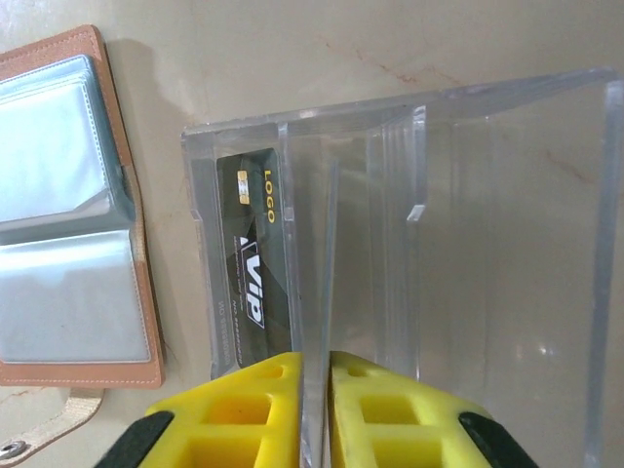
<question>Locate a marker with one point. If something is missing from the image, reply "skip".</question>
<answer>skip</answer>
<question>Pixel (584, 314) is how far from the camera? Measure in mm. Leave out the unit.</question>
<answer>130</answer>
<question>What distance is the dark credit card from the camera at? Measure in mm. Leave out the unit. If something is missing from the image, reply "skip".</question>
<answer>124</answer>
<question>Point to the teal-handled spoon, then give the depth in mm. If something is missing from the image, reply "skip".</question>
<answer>skip</answer>
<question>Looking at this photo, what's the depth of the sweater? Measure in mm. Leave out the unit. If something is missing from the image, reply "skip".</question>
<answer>skip</answer>
